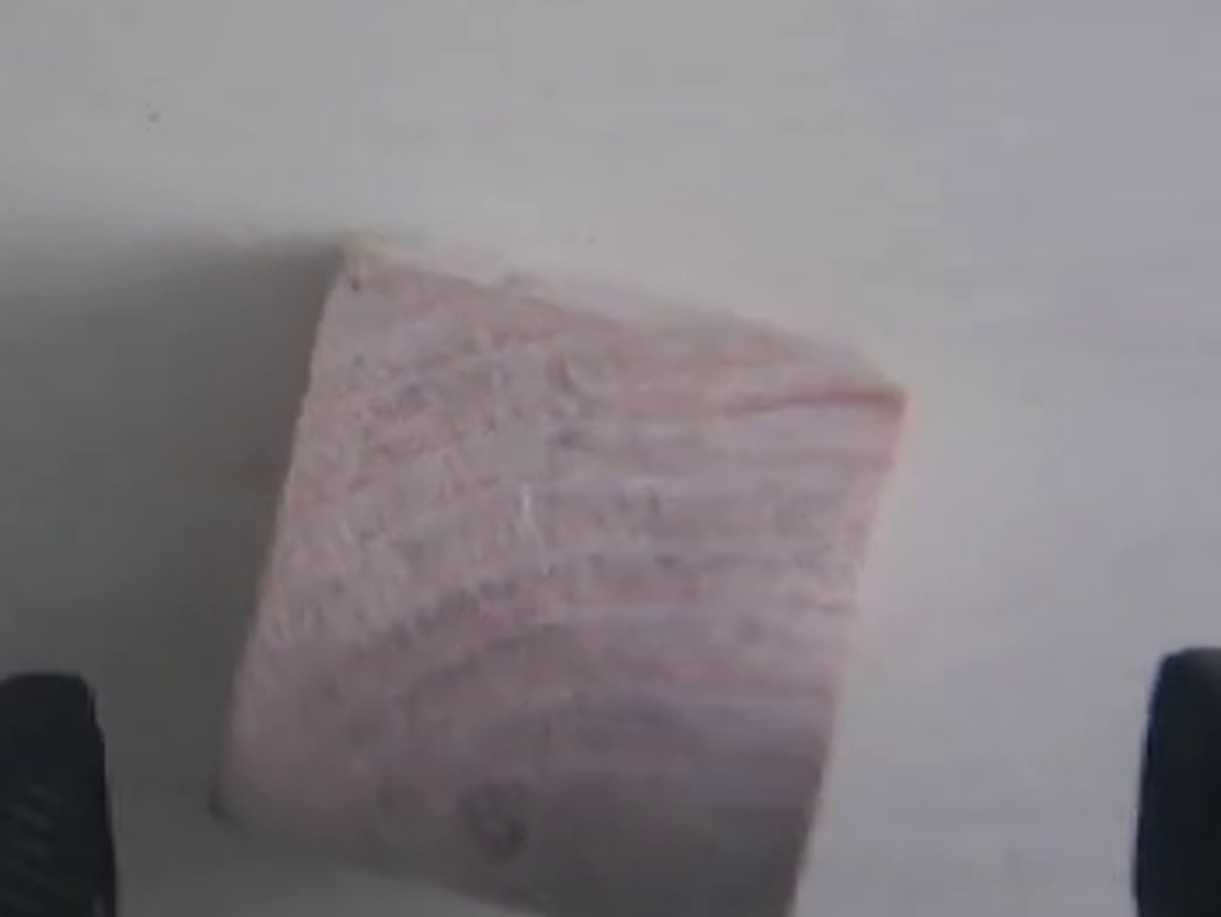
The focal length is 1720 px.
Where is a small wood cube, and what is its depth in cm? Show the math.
Pixel: (558, 642)
Opposite edges: (488, 902), (631, 300)
Span in the image = √((631 - 488)² + (902 - 300)²) = 619 px
True span ≈ 4.1 cm
Depth = focal length · true span / span in the image = 1720 · 4.1 / 619 = 11.4 cm
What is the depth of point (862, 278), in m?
0.153
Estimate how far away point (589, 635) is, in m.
0.115
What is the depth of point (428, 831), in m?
0.116
